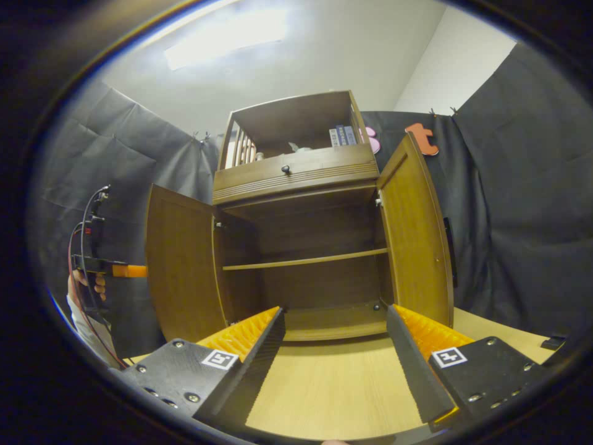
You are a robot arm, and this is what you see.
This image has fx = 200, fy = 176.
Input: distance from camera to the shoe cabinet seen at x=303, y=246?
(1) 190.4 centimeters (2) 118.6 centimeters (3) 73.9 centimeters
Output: 3
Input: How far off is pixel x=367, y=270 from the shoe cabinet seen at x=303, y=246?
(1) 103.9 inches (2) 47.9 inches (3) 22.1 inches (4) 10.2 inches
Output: 4
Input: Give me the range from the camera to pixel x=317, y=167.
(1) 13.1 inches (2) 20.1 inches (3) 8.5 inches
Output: 2
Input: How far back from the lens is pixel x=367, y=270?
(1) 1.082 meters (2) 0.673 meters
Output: 2
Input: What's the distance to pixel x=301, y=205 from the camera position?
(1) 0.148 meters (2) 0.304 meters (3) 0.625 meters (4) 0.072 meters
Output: 3
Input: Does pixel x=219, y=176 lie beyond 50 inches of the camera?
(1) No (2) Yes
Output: 1
